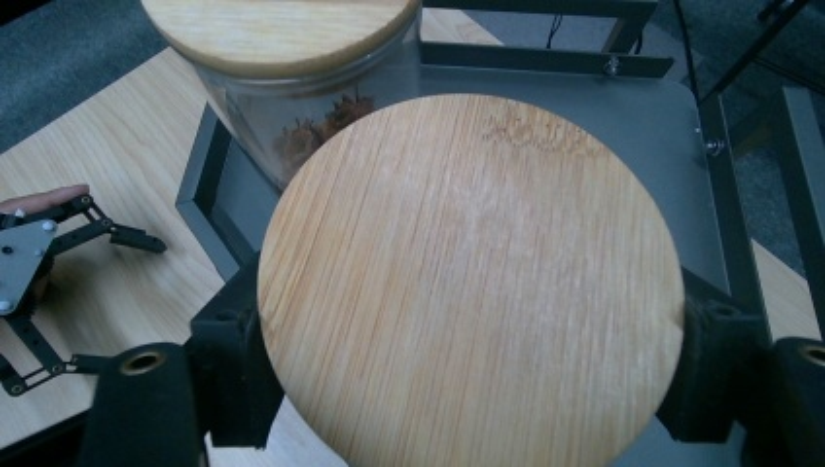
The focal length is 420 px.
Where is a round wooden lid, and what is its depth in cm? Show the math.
Pixel: (471, 294)
Opposite edges: (259, 280), (680, 280)
Span in pixels = 680 - 259 = 421 px
Real span ≈ 6.2 cm
Distance = focal length · real span / span in pixels = 420 · 6.2 / 421 = 6.2 cm
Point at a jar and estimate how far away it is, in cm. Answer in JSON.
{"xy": [304, 63], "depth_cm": 8.7}
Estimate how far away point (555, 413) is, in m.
0.06
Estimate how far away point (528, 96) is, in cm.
27.1
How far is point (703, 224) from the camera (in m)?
0.24
